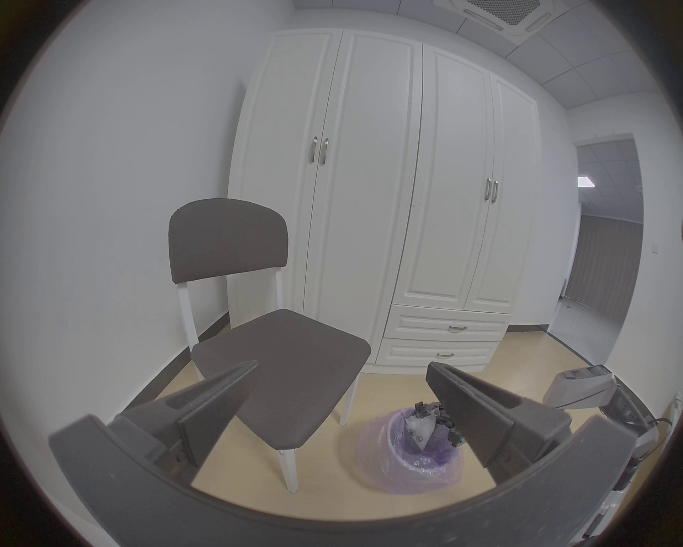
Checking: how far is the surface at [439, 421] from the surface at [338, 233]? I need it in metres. 0.78 metres
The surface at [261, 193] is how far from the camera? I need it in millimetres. 704 millimetres
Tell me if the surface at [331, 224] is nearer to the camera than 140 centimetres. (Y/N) Y
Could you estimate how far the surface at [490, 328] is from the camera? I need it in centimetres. 86 centimetres
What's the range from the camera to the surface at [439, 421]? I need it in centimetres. 45 centimetres
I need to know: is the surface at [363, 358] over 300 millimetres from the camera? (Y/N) Y
